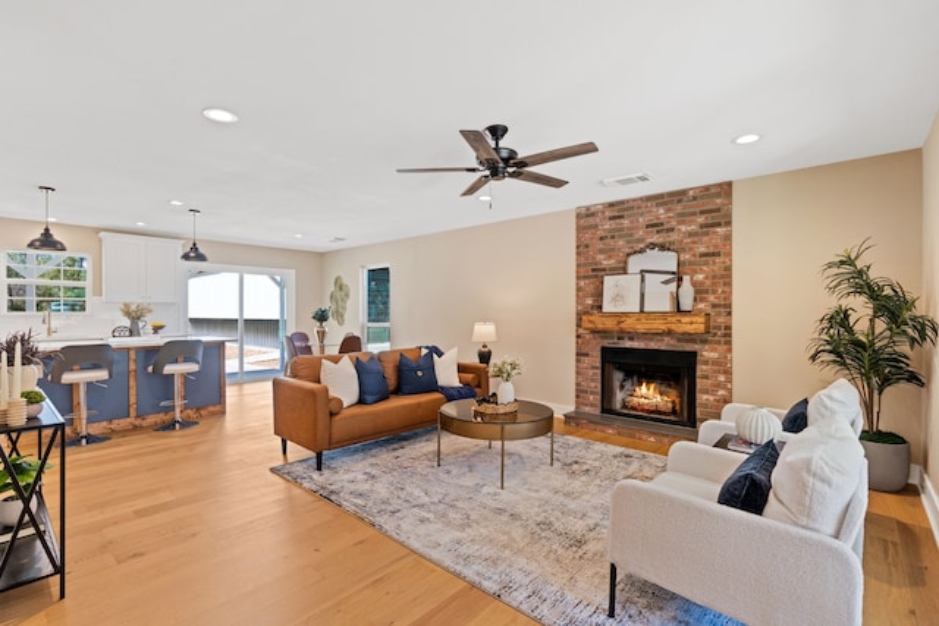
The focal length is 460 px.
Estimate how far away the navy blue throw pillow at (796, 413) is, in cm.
295.5
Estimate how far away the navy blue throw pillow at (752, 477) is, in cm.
173.2
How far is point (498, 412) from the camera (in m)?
3.721
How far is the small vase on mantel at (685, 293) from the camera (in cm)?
466.8
